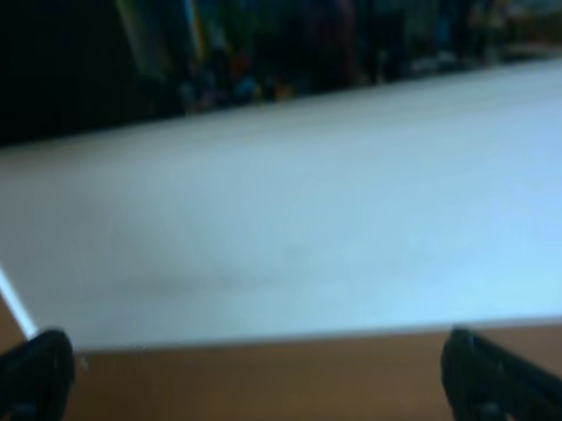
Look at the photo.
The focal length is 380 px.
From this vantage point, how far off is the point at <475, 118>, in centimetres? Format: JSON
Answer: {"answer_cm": 50.1}
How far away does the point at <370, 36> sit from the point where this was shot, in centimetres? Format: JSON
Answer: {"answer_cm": 48.0}
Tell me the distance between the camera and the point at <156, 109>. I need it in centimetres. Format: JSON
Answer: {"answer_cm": 52.7}
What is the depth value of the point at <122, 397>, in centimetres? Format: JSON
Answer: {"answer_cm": 58.7}
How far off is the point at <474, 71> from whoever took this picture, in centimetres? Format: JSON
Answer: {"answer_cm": 48.8}
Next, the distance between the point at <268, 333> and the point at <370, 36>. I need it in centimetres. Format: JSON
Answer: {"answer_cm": 49.2}
